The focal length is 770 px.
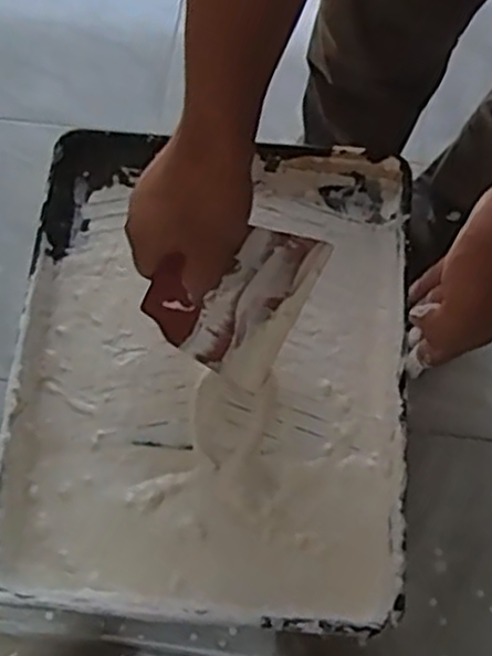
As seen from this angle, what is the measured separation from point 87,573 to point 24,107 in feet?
2.673

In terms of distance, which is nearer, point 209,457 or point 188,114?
point 188,114

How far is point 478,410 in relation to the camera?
1051mm

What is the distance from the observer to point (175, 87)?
115.2 centimetres

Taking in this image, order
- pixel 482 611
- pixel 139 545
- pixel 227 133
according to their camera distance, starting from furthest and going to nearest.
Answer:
pixel 482 611 > pixel 139 545 > pixel 227 133

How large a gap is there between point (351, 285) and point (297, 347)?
64mm

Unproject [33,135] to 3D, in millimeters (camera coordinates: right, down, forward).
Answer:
(-312, -283, 1135)

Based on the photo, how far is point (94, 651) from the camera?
82.4cm

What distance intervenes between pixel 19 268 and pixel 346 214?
2.056ft

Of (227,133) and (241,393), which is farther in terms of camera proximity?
(241,393)

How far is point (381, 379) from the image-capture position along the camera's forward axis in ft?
1.872

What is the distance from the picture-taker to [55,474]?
557mm

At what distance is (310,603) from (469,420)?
58.4 centimetres

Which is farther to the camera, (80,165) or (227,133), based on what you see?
(80,165)

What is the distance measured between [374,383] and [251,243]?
14.2 cm

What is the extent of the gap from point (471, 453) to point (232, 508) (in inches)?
22.73

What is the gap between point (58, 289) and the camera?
585 millimetres

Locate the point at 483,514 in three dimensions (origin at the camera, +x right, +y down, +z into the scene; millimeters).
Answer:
(313, 246, 1002)

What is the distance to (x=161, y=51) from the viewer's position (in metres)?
1.195

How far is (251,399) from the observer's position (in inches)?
22.46

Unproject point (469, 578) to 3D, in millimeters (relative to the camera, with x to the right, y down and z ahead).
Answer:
(287, 322, 975)

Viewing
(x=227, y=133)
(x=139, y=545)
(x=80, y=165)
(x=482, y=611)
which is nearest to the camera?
(x=227, y=133)

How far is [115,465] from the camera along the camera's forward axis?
56.2 cm
